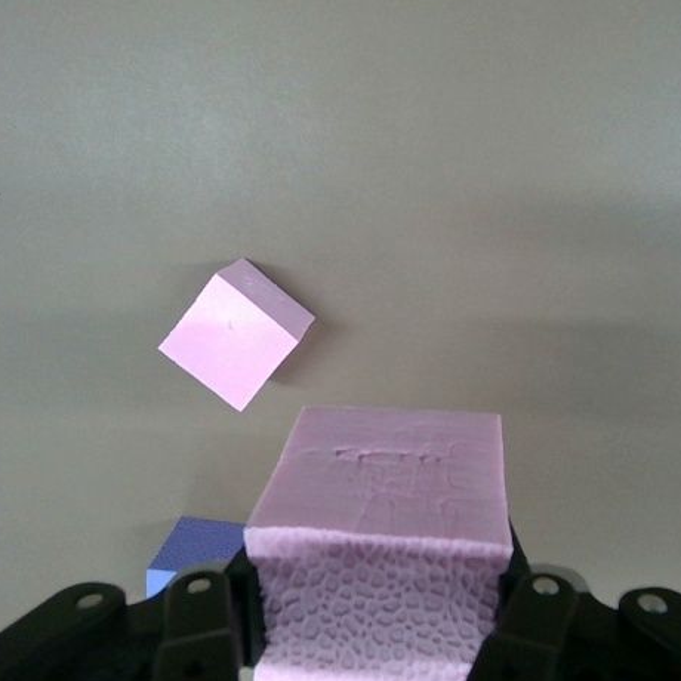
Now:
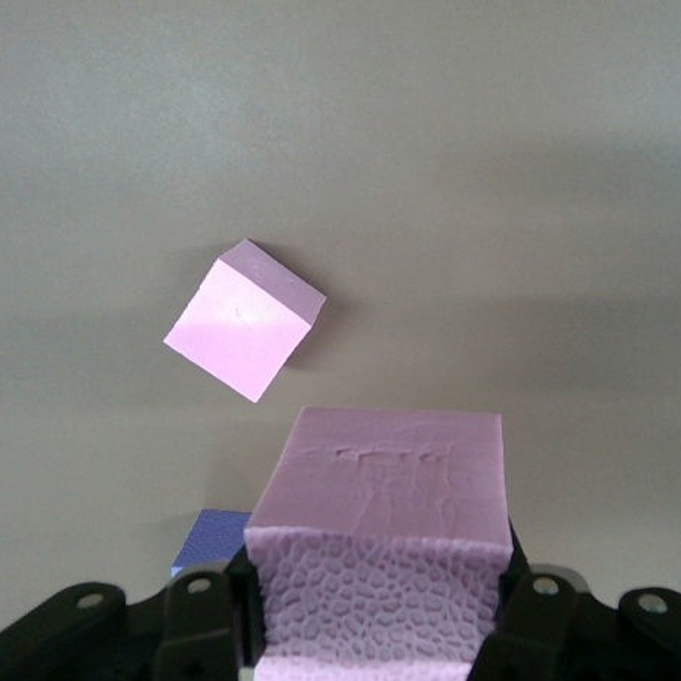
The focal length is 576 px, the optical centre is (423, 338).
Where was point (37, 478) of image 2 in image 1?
[23, 477]
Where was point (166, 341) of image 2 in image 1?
[160, 348]
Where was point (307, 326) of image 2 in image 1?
[294, 342]
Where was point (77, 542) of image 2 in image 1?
[56, 542]
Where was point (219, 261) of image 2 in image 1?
[216, 276]
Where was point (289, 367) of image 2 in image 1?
[274, 381]
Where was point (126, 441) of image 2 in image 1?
[113, 445]
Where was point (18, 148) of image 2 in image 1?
[37, 162]
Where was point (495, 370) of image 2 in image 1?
[470, 396]
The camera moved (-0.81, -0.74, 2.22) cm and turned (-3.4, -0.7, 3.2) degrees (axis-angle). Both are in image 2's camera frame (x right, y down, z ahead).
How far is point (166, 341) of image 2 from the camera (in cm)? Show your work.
Same point in image 1: (160, 348)
Lens distortion: small
Without the rotation = (160, 348) rotated by (3.4, 0.7, -3.2) degrees = (168, 328)
Parallax in y = 328 − 341 = -13 px
Pixels from centre = 328 − 338 = -10 px
Depth = (focal length × move down − pixels from centre × move ahead) ÷ parallax = (576 × (-0.74) − (-10) × 2.22) ÷ (-13) = (-426.24 − (-22.2)) ÷ (-13) = -404.04 ÷ (-13) = 31.1 cm
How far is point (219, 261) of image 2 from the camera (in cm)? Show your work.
Same point in image 1: (216, 276)
Lens distortion: small
Without the rotation = (216, 276) rotated by (3.4, 0.7, -3.2) degrees = (218, 253)
Parallax in y = 253 − 261 = -8 px, too small to triangulate
Depth ≈ 30.3 cm
